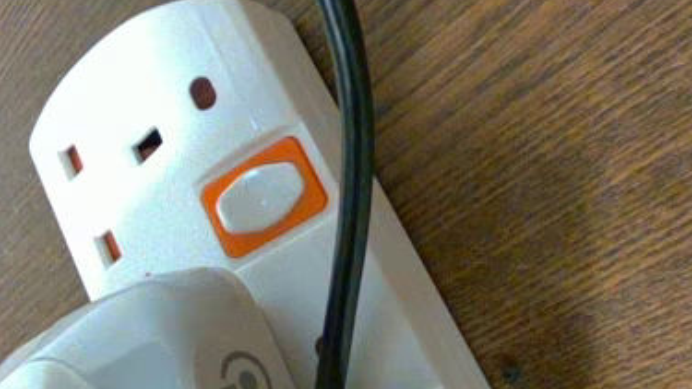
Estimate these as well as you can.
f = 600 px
If you measured straight from pixel column 443, row 279 to the socket seen at column 143, row 165 with a ruler, what would you get?
=> Approximately 6.5 cm.
what is distance of the socket seen at column 143, row 165 to the camera
=> Estimated at 12.4 cm.
What's the depth of pixel column 334, row 356 in this frame?
=> About 9.7 cm.
which is nearer, pixel column 21, row 181 or pixel column 443, row 279
=> Pixel column 443, row 279, I think.
Pick the farther one: pixel column 19, row 270 or pixel column 309, row 380.
=> Pixel column 19, row 270 is further away.
From this vantage point, how far off is pixel column 91, row 334?
=> Roughly 8.6 cm.
